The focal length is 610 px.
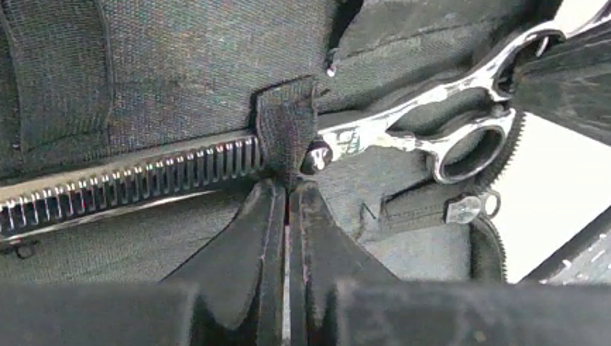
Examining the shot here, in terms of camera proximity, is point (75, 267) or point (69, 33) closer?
point (69, 33)

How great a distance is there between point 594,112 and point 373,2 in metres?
0.060

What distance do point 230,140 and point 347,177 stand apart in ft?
0.136

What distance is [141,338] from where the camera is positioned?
3.5 cm

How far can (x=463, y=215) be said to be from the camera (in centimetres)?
19.6

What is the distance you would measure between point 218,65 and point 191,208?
0.036 m

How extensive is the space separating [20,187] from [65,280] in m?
0.028

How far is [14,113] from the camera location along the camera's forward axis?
0.115 metres

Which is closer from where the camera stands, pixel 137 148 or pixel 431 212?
pixel 137 148

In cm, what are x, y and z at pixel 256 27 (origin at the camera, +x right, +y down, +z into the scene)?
(-1.0, -3.0, 12.5)

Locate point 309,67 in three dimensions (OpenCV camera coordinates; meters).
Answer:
(0.001, -0.024, 0.136)

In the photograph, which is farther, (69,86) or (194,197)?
(194,197)

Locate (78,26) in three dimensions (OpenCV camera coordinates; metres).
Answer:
(-0.042, -0.027, 0.111)

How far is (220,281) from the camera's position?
85 mm

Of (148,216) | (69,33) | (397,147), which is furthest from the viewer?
(397,147)

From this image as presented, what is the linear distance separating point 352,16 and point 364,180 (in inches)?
2.08

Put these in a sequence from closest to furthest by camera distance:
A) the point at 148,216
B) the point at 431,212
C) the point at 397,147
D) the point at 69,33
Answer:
the point at 69,33 < the point at 148,216 < the point at 397,147 < the point at 431,212

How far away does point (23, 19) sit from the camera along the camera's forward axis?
0.349 ft

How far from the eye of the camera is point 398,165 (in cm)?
17.2

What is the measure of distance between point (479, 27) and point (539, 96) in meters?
0.023

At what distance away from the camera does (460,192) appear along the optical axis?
0.192 meters

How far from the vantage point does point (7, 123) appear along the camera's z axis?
11.6 centimetres

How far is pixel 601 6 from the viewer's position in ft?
0.752
